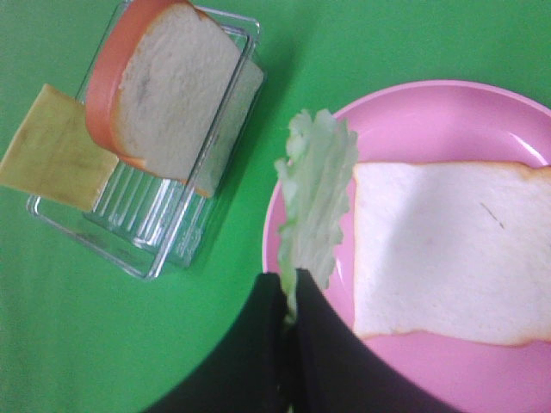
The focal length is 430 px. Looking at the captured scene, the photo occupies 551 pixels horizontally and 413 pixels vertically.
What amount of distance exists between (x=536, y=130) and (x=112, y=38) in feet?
0.796

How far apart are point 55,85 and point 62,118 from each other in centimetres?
12.5

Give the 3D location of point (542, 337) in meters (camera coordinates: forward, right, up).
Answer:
(0.230, 0.142, -0.078)

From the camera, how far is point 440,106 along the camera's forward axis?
0.280m

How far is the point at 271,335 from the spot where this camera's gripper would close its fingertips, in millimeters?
35

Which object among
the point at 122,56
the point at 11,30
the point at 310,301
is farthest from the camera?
the point at 11,30

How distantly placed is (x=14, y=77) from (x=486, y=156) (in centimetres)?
46.0

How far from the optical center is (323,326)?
8.7cm

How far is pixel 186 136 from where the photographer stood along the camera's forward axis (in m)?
0.277

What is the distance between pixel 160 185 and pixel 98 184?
61 mm

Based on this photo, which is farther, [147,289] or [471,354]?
[147,289]

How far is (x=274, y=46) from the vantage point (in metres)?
0.354

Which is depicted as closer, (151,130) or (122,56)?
(122,56)

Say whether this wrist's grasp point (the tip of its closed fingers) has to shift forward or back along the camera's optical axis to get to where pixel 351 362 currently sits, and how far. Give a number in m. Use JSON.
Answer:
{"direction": "back", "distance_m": 0.046}

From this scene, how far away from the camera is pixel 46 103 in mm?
319

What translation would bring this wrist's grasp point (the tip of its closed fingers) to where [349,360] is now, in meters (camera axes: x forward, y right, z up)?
(-0.046, 0.013, 0.002)

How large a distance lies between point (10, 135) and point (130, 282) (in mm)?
221

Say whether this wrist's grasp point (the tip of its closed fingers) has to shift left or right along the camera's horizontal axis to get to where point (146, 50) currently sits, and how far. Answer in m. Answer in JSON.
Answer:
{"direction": "left", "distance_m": 0.067}

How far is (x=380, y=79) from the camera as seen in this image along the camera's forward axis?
1.038ft

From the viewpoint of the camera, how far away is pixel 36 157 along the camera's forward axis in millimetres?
329

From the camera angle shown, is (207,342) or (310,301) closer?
(310,301)

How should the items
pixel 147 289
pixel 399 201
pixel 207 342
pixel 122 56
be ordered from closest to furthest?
pixel 122 56 < pixel 399 201 < pixel 207 342 < pixel 147 289

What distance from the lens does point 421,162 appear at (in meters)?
0.273

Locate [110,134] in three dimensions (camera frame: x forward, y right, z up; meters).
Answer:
(0.231, -0.088, 0.030)

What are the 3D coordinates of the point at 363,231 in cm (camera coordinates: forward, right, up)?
(26.5, 5.4, -2.5)

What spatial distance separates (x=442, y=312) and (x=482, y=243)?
0.045m

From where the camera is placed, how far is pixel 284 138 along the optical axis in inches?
13.08
